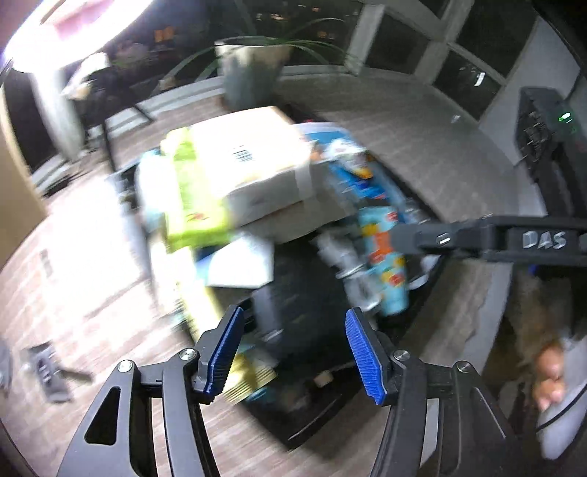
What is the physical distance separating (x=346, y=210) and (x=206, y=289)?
0.130m

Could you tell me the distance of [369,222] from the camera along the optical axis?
0.195 metres

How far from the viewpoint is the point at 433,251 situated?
4.24 inches

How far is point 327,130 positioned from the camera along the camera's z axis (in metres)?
0.261

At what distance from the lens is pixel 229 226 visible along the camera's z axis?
157 millimetres

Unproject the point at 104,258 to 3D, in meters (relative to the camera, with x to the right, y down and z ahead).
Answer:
(-0.223, 0.013, 0.199)

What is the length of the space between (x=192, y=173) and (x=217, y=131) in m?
0.041

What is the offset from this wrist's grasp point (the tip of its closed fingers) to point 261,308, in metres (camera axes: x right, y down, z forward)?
(-0.020, 0.002, 0.004)

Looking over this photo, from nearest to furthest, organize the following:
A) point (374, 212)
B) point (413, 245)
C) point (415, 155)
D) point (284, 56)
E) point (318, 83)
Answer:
point (413, 245), point (374, 212), point (284, 56), point (415, 155), point (318, 83)

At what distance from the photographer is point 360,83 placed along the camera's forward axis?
57.6 cm

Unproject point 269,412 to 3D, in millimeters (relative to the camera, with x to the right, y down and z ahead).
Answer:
(-20, 135, 150)

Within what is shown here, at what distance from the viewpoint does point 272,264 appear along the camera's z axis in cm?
15.2

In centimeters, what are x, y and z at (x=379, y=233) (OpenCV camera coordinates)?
(7.5, -1.3, 18.9)

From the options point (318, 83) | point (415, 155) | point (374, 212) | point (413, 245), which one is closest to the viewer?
point (413, 245)

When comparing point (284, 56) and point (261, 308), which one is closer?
point (261, 308)

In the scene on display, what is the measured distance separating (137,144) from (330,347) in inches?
15.98

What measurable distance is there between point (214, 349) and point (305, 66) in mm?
732

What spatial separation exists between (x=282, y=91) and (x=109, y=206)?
1.418 feet

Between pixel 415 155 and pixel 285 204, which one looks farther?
pixel 415 155

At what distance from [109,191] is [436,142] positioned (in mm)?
734

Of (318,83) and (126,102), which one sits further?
(318,83)

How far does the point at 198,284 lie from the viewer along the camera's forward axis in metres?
0.139

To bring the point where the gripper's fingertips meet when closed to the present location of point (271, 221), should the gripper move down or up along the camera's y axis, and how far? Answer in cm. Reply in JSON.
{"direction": "up", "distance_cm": 5.4}

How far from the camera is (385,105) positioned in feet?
1.702

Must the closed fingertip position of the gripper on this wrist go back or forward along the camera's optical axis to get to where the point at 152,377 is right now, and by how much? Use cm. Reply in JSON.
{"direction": "back", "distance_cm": 7.1}

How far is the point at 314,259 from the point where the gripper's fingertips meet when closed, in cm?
4.4

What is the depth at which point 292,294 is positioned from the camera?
142mm
